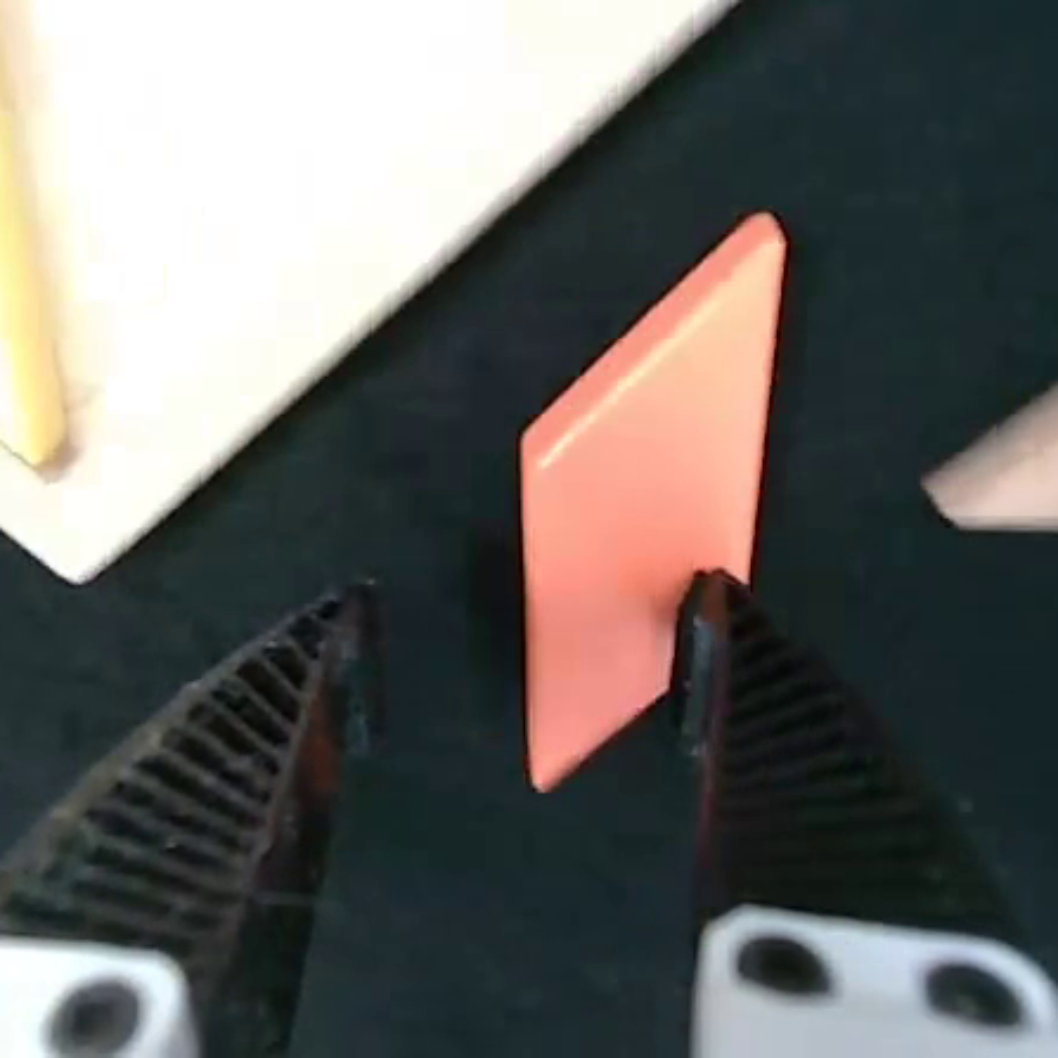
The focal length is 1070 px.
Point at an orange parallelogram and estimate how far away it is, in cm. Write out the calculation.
Position in the image: (642, 465)
Opposite edges: (521, 488), (756, 513)
Apparent size = √((756 - 521)² + (513 - 488)²) = 236 px
Actual size ≈ 2.8 cm
Distance = focal length × actual size / apparent size = 1070 × 2.8 / 236 = 12.7 cm
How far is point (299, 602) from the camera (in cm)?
14.2
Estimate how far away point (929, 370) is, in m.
0.118
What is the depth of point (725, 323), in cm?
11.3
